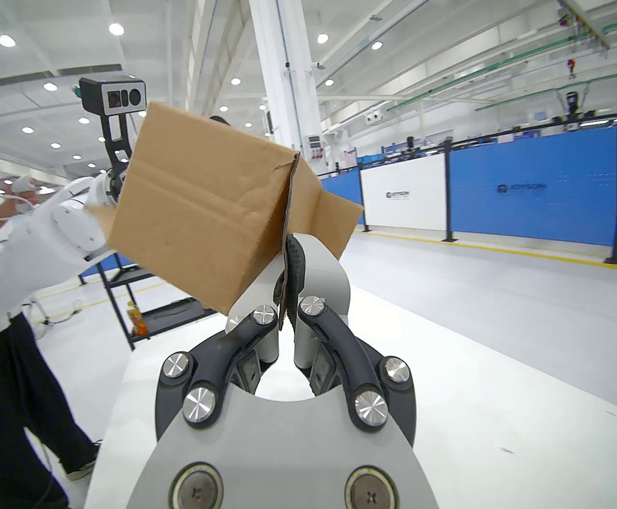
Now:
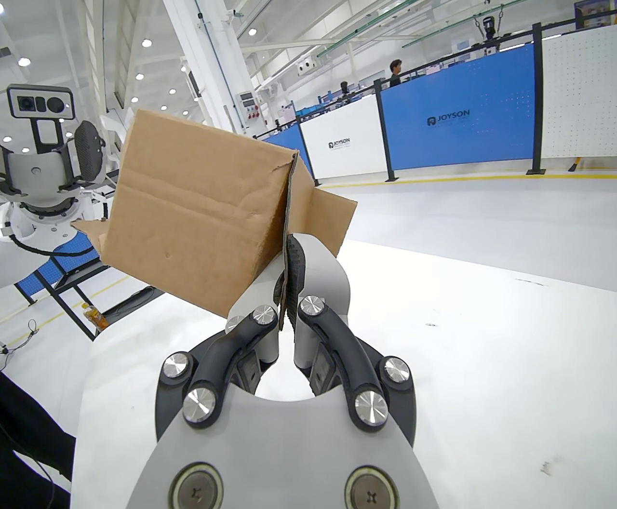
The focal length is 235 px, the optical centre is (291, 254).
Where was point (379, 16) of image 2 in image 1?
[455, 79]
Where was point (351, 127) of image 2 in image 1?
[412, 181]
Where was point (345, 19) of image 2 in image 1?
[420, 79]
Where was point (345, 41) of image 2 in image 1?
[418, 99]
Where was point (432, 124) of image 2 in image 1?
[502, 191]
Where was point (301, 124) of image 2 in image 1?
[362, 171]
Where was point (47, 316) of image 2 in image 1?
[92, 300]
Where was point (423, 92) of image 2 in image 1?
[494, 157]
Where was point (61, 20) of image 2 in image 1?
[172, 51]
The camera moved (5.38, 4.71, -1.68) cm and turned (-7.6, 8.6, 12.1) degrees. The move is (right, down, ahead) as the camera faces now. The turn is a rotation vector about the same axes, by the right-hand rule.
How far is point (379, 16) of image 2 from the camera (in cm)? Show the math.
Match in image 1: (455, 79)
Lens distortion: too large to triangulate
Depth ≈ 395.0 cm
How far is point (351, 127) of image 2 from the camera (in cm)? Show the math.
Match in image 1: (412, 181)
Lens distortion: too large to triangulate
Depth ≈ 304.7 cm
